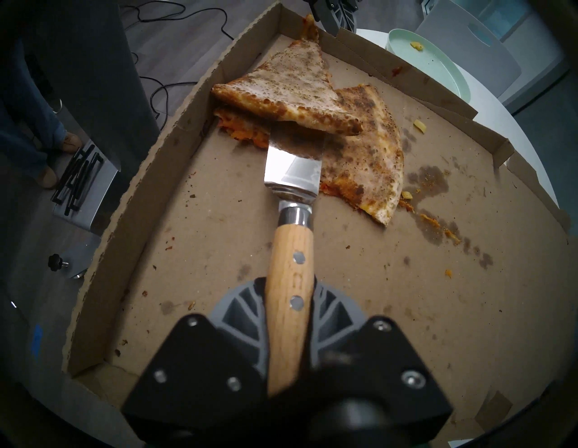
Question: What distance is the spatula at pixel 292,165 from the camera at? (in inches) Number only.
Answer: 6.3

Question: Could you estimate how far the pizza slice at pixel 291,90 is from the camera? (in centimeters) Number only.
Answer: 19.5

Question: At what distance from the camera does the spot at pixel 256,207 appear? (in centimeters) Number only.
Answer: 19.3

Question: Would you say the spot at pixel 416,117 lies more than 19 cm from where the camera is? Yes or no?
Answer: Yes.

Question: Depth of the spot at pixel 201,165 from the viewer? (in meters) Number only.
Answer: 0.192

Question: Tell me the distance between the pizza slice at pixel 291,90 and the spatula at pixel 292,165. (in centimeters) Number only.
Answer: 8.6

